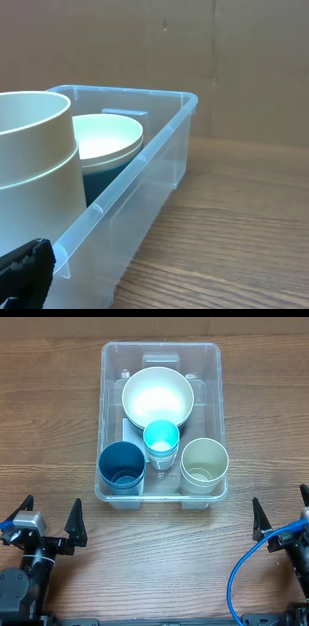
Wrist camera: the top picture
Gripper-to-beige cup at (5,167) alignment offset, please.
9.3 cm left, 0.4 cm up
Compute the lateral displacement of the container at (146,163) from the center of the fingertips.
3.5 cm left
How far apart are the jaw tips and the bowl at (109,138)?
40.1 cm
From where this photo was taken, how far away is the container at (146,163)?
26.6 cm
